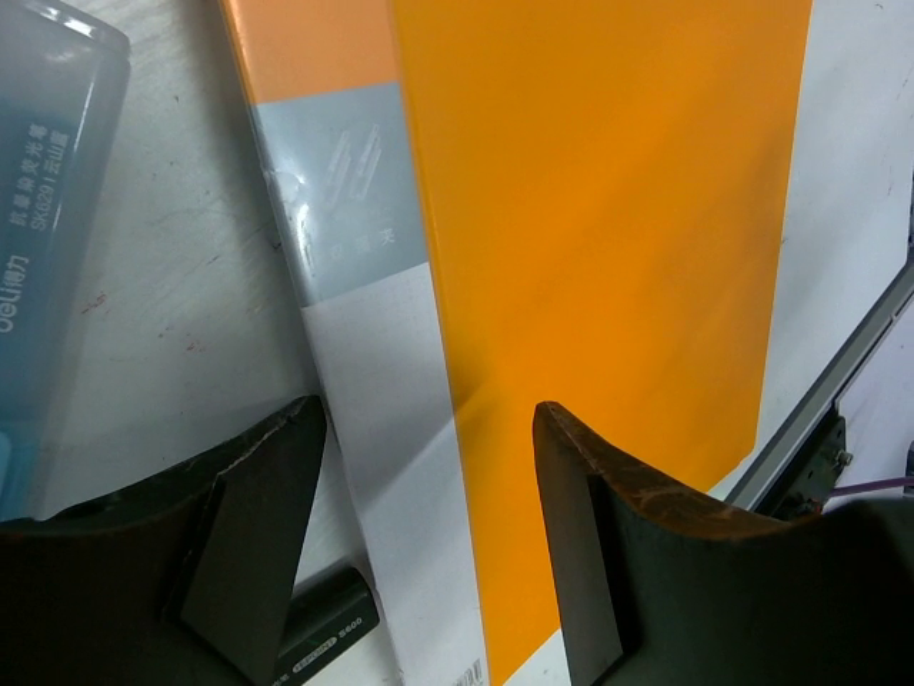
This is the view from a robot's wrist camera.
- Is the gripper pointing at the orange cover near (600, 215) tightly enough, meaning within 0.033 meters? Write 1 for yes and 0 for no.
- 0
- L/R offset to the translucent blue case near (43, 215) from the tips in meters? Answer in a sentence.
- Taken left-right from the claw, the translucent blue case near (43, 215) is located 0.063 meters left.
- distance camera the translucent blue case near (43, 215)
(Unit: meters) Answer in a sentence.
- Looking through the camera, the translucent blue case near (43, 215) is about 0.095 meters away.
- Along the approach direction, how far must the gripper still advance to reach the orange cover near (600, 215) in meters? Answer in a sentence.
- Moving straight along its axis, the tool tip reaches the level of the orange cover near (600, 215) after 0.069 meters.
